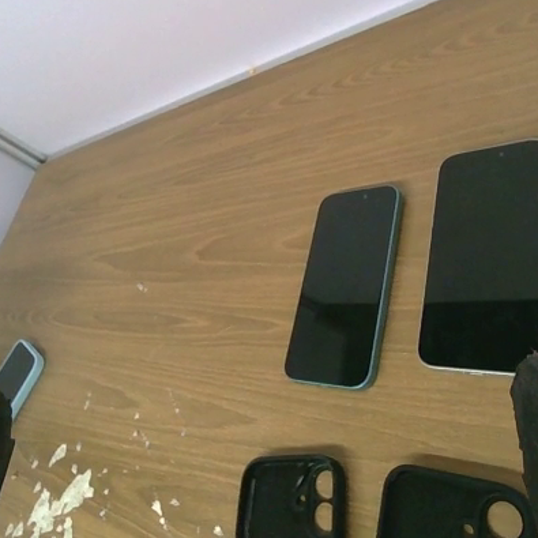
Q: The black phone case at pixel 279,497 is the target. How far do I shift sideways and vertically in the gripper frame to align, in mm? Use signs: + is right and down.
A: (12, 235)
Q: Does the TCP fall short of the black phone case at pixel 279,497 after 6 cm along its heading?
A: Yes.
